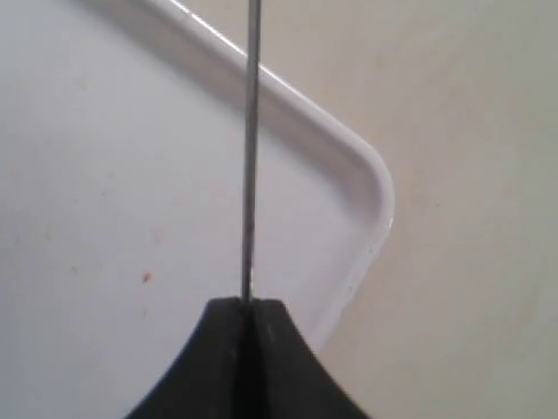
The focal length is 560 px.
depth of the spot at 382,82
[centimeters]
23.9
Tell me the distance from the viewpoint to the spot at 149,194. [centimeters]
21.0
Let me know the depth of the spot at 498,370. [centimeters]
28.1
